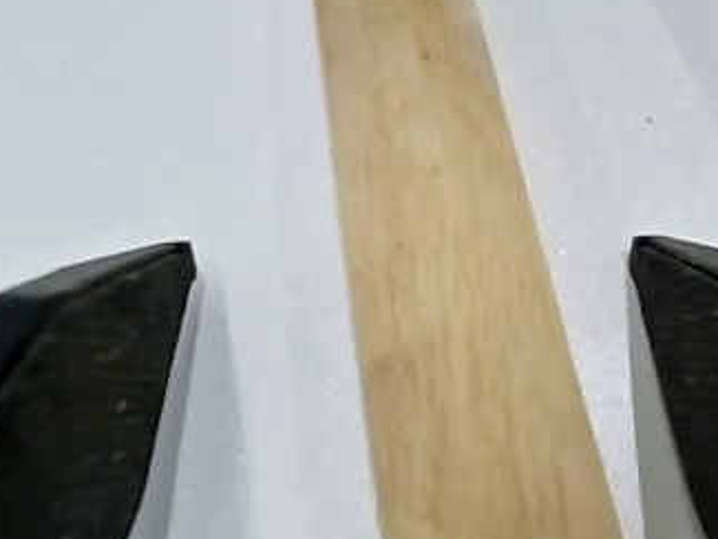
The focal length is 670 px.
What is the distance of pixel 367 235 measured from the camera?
0.324 feet

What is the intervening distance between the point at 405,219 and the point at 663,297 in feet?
0.126

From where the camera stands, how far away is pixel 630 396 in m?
0.090

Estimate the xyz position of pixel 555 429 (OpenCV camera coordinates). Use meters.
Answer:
(0.025, 0.020, 0.083)

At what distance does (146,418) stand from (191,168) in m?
0.048

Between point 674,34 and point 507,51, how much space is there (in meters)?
0.030

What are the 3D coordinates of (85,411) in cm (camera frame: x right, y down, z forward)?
(-2.9, 1.5, 7.7)

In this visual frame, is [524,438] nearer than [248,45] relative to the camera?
Yes

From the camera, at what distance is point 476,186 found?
0.098m

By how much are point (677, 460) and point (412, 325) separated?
38mm

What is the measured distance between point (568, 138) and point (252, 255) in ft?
0.182

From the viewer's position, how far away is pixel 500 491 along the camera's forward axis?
81mm

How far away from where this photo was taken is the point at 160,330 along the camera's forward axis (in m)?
0.087

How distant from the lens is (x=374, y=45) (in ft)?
0.366

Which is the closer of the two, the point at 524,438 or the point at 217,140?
the point at 524,438

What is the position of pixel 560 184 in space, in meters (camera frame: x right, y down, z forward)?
(0.033, -0.014, 0.105)

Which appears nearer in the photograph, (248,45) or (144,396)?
(144,396)

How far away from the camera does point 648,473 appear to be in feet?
0.280

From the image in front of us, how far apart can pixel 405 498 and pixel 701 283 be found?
0.044 metres

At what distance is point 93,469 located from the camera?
0.256 ft

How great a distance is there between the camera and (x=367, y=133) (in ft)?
0.346
